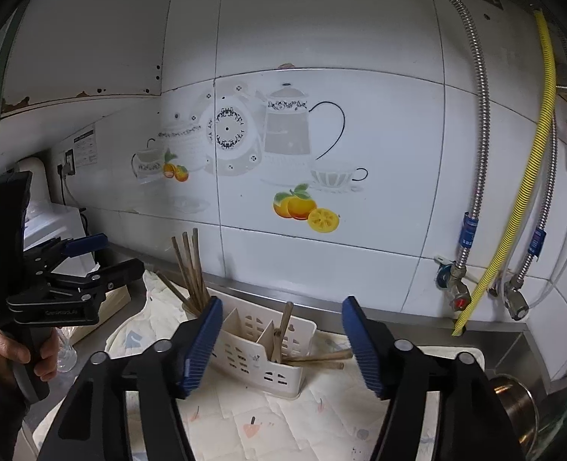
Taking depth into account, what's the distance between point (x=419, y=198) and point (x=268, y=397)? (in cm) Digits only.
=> 37.9
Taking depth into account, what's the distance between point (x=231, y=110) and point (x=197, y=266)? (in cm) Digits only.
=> 24.4
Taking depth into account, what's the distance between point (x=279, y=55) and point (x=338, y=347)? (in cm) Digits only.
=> 47.0
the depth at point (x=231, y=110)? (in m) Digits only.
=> 0.311
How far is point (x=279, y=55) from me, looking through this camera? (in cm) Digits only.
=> 25.9
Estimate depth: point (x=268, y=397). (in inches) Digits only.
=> 12.1
